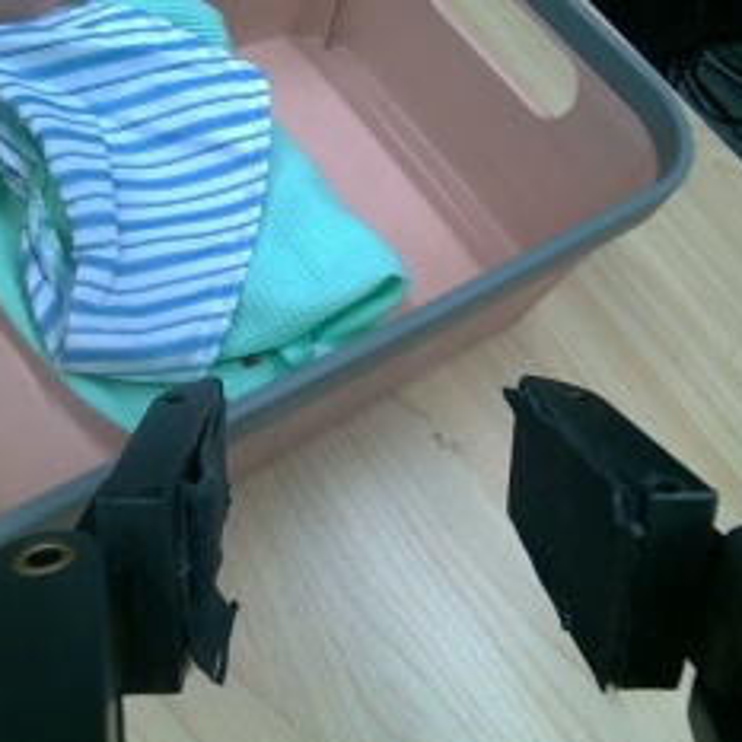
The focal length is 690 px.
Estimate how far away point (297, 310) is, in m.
0.23
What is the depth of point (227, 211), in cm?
24.5
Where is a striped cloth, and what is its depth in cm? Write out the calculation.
Position in the image: (116, 103)
Opposite edges: (28, 223), (268, 139)
Size in pixels = √((268 - 28)² + (223 - 139)²) = 254 px
Real size ≈ 8.8 cm
Distance from the camera = focal length × real size / size in pixels = 690 × 8.8 / 254 = 23.9 cm
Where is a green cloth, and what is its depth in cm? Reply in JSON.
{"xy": [329, 285], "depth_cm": 23.5}
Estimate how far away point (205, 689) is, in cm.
20.1
